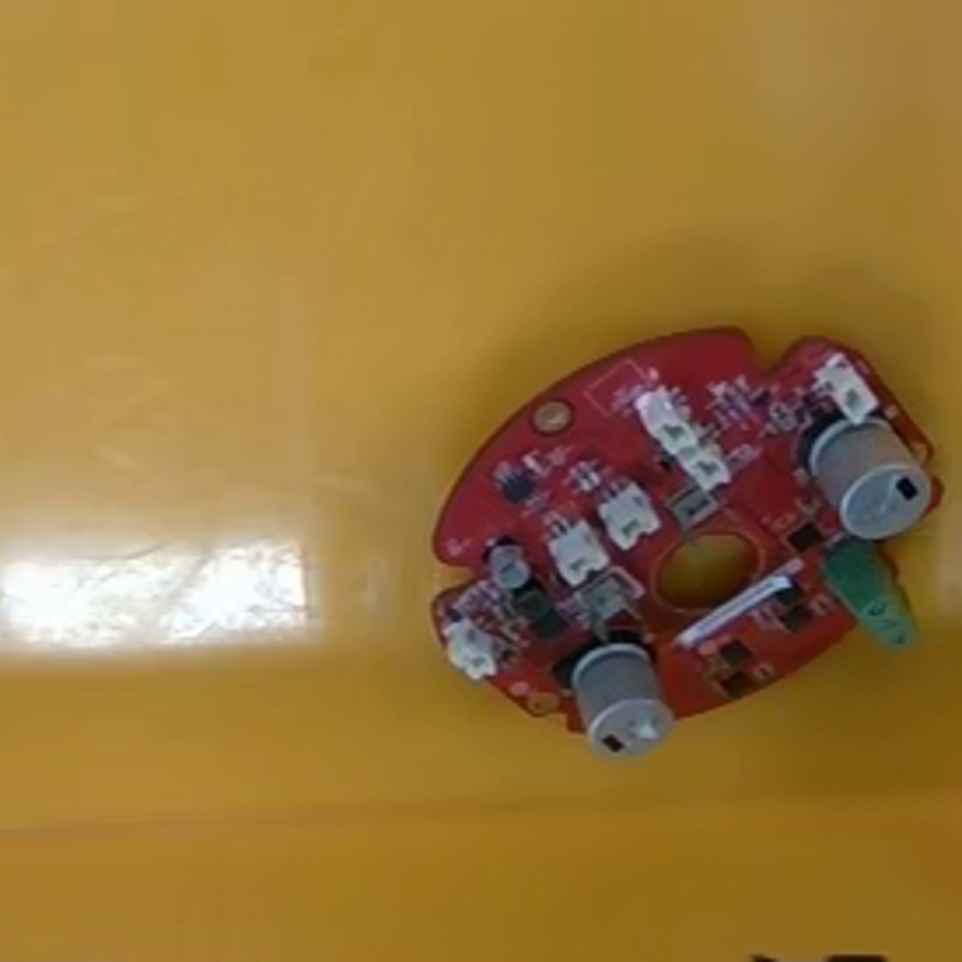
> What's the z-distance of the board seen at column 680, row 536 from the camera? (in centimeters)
24.8 cm
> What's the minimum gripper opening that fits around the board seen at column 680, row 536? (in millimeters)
93 mm
